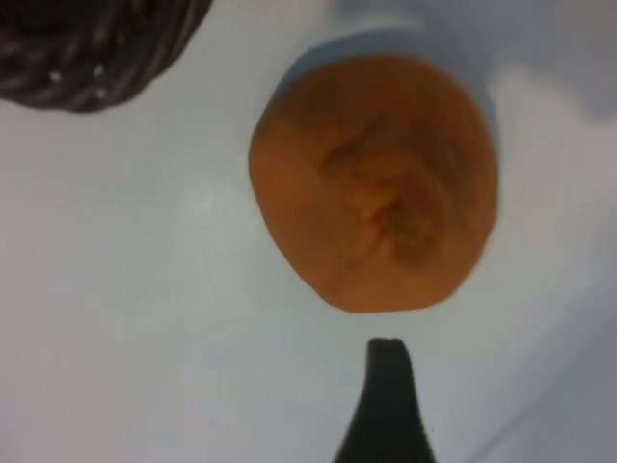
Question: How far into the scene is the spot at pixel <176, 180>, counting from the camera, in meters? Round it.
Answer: 0.20 meters, roughly.

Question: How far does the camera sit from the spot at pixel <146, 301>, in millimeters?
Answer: Close to 214 millimeters.

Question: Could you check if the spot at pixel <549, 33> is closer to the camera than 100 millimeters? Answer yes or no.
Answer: No

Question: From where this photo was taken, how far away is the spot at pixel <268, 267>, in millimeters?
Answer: Looks like 210 millimeters.

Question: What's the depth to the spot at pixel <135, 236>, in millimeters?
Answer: It's 207 millimeters away.

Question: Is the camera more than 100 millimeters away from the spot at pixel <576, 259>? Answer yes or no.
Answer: Yes

